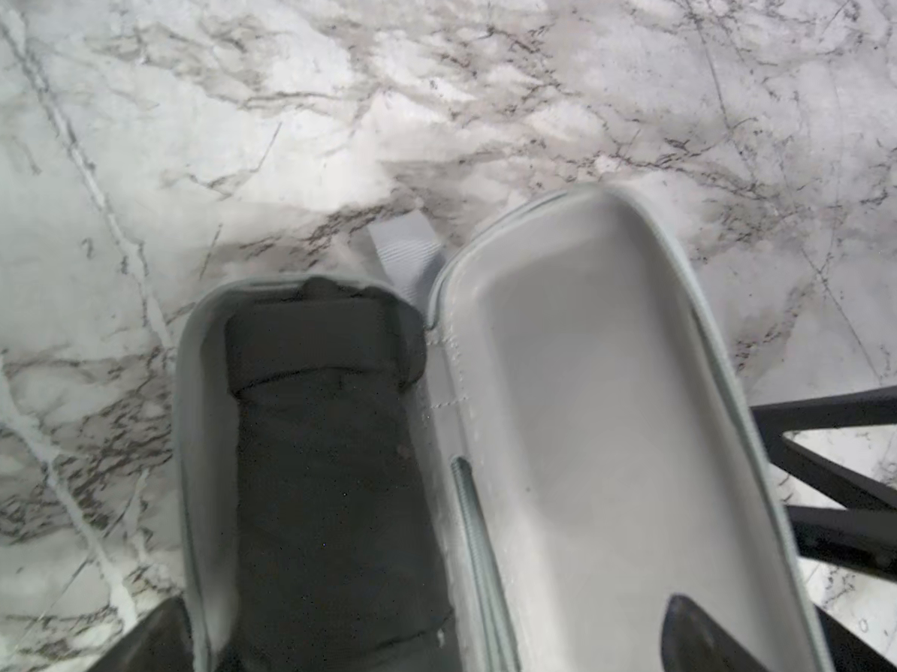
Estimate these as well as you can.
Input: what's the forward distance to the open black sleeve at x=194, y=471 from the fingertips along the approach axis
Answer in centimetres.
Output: 6.2
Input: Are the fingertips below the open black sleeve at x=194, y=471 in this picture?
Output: yes
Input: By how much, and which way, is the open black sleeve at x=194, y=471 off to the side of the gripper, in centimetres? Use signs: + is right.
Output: -6.9
